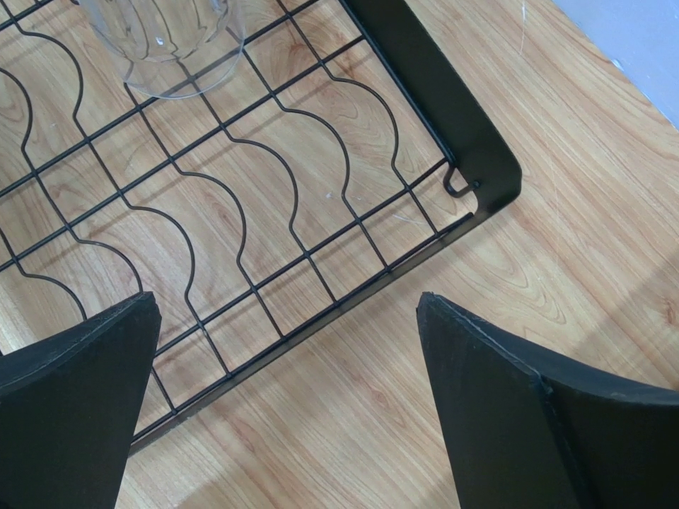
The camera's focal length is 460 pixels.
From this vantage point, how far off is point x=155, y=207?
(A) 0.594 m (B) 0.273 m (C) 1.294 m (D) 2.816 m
(B) 0.273 m
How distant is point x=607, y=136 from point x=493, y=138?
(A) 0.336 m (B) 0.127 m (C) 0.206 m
(B) 0.127 m
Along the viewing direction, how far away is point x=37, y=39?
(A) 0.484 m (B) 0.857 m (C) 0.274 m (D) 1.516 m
(C) 0.274 m
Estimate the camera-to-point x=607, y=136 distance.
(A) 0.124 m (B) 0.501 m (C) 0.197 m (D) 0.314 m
(D) 0.314 m
